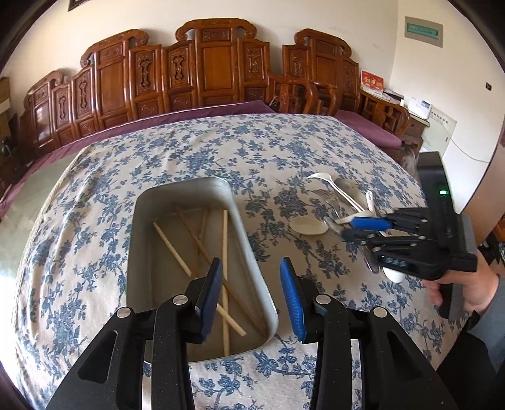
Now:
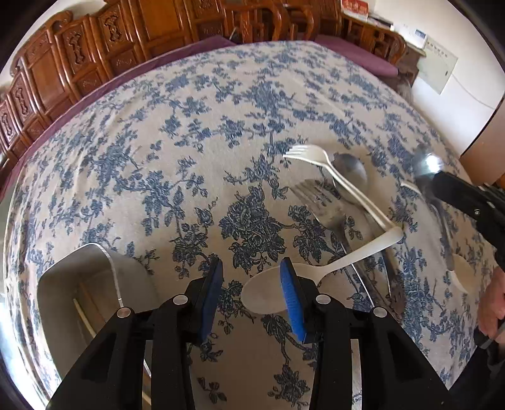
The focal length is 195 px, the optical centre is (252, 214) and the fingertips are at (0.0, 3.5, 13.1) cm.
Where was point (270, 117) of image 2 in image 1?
[301, 160]
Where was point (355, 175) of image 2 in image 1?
[345, 188]
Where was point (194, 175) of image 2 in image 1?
[259, 177]
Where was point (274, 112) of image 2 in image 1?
[303, 158]
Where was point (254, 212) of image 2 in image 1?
[292, 197]
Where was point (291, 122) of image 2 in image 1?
[312, 164]
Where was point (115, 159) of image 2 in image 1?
[202, 160]
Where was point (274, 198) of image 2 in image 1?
[302, 193]
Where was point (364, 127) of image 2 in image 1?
[356, 171]
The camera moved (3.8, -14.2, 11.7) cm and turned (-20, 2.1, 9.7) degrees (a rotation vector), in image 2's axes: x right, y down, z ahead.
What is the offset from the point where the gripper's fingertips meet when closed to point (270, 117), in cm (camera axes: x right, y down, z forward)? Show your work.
Match in image 1: (301, 160)
Lens distortion: small
With the camera's turn undone = (301, 160) rotated by (20, -2.1, -9.7) degrees = (284, 67)
Parallax in y = 67 - 117 = -50 px
Pixels from centre = 67 - 214 = -147 px
Depth = (focal length * move down - pixels from centre * move ahead) / parallax = (195 * (-14.2) - (-147) * 11.7) / (-50) = (-2769 - (-1719.9)) / (-50) = -1049.1 / (-50) = 21.0 cm
Right of the camera: about 2.1 cm
Down from the camera: about -11.5 cm
From the fingertips = (right, down, depth) - fingertips = (2.1, -11.5, 21.0) - (0.0, 3.5, 13.1) = (2.1, -15.0, 7.9) cm
Between the fingers? no
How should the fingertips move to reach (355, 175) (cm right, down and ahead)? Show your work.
Match in image 1: (345, 188)
Lens distortion: large, but it has little effect on this depth
With the camera's turn undone = (345, 188) rotated by (20, -2.1, -9.7) degrees = (335, 96)
Parallax in y = 96 - 175 = -79 px
Pixels from centre = 96 - 214 = -118 px
Depth = (focal length * move down - pixels from centre * move ahead) / parallax = (195 * (-14.2) - (-118) * 11.7) / (-79) = (-2769 - (-1380.6)) / (-79) = -1388.4 / (-79) = 17.6 cm
Right of the camera: about 10.5 cm
Down from the camera: about -4.0 cm
From the fingertips = (right, down, depth) - fingertips = (10.5, -4.0, 17.6) - (0.0, 3.5, 13.1) = (10.5, -7.5, 4.5) cm
Between the fingers? no
